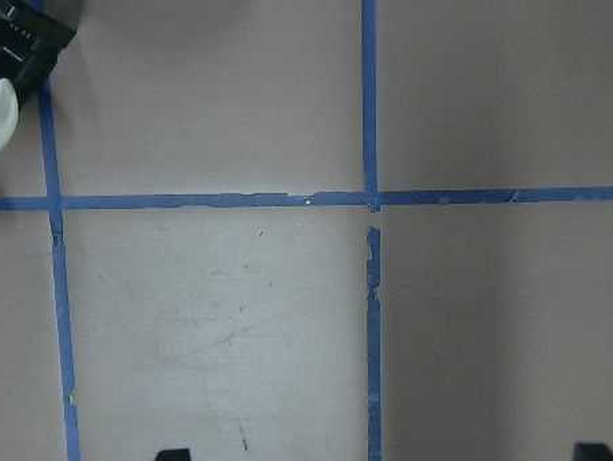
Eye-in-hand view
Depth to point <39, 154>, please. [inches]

18.7 in.

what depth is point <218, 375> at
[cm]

48.9 cm.

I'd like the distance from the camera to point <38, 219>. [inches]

19.0 in.

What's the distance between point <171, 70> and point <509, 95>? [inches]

9.7 in.

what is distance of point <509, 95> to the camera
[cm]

44.5 cm.

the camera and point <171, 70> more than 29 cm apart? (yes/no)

Yes.

